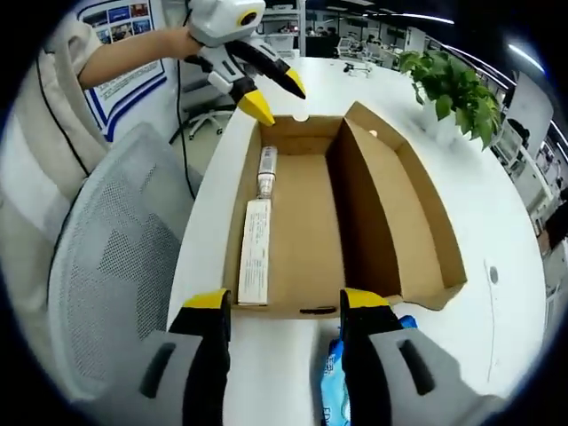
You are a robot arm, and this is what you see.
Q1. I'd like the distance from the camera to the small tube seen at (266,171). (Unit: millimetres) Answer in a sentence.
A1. The z-distance from the camera to the small tube seen at (266,171) is 293 millimetres.

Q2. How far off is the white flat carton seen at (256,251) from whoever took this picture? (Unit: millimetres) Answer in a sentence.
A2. From the viewpoint of this photo, the white flat carton seen at (256,251) is 182 millimetres away.

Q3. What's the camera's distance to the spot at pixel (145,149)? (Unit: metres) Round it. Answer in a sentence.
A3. The estimated depth of the spot at pixel (145,149) from the camera is 0.23 metres.

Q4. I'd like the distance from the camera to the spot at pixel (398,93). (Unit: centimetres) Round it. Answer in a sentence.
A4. Measured from the camera, the spot at pixel (398,93) is 65 centimetres away.

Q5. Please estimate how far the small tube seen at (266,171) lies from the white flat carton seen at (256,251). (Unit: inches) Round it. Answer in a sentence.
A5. distance from the small tube seen at (266,171) to the white flat carton seen at (256,251) is roughly 6 inches

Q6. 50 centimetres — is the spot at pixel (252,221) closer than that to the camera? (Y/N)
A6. Y

